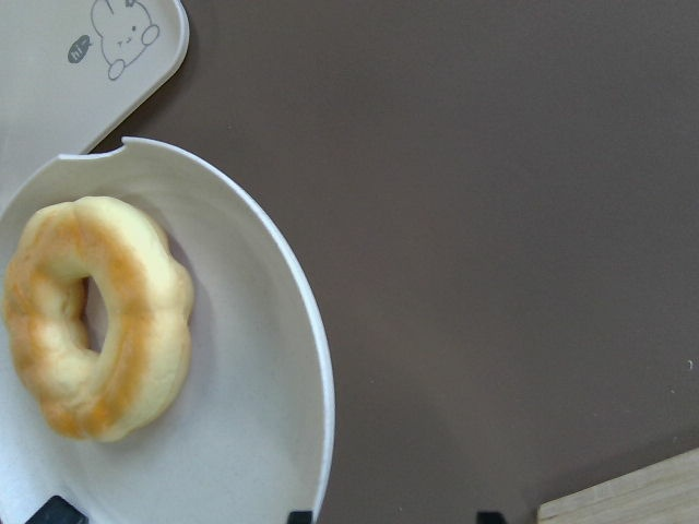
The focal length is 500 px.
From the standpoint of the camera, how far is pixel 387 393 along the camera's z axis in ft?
1.08

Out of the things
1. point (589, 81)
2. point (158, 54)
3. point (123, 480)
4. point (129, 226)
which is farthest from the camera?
point (158, 54)

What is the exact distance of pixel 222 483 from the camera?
0.20 m

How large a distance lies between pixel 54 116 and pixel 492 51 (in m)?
0.35

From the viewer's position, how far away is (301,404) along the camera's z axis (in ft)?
0.66

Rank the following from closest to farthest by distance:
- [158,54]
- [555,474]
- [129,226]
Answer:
[129,226]
[555,474]
[158,54]

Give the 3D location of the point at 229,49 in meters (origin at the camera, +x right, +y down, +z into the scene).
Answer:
(-0.084, -0.147, 0.351)

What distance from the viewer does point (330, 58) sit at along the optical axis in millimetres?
323

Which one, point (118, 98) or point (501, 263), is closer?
point (501, 263)

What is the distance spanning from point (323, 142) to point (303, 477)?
0.21 metres

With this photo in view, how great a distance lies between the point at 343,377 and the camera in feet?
1.12

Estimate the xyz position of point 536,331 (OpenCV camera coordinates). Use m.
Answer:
(0.106, 0.041, 0.289)

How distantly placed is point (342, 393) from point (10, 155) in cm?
36.4

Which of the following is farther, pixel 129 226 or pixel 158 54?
pixel 158 54

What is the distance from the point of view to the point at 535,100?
278mm

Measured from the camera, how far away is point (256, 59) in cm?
34.4

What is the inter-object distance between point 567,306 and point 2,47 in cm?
50.0

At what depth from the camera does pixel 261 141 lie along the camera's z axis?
348 millimetres

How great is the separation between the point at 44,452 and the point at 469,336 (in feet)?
0.77

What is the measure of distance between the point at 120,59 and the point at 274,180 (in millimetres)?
164

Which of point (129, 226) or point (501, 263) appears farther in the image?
point (501, 263)

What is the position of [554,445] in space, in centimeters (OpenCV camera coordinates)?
(11.7, 10.7, 29.1)

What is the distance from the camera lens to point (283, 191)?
0.34 m
